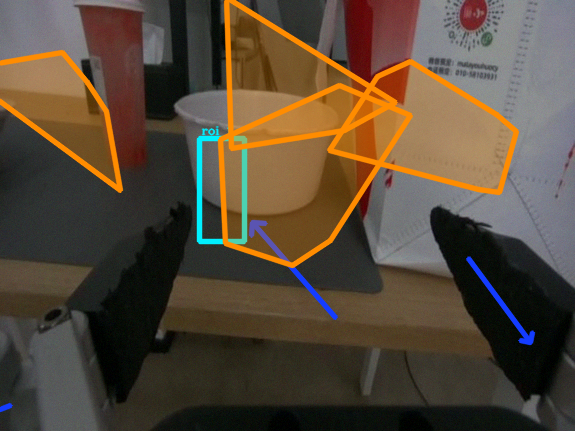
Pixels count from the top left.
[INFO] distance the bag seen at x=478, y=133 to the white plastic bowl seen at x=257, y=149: 233 mm
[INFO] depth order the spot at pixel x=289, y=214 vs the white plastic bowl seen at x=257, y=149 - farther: the spot at pixel x=289, y=214
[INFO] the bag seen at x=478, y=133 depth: 282 mm
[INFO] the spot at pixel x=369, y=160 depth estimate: 319 mm
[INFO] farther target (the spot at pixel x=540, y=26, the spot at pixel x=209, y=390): the spot at pixel x=209, y=390
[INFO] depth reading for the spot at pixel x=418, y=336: 270 mm
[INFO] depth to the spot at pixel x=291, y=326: 270 mm
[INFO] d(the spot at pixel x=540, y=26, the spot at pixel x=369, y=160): 175 mm
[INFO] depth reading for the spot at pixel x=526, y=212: 302 mm
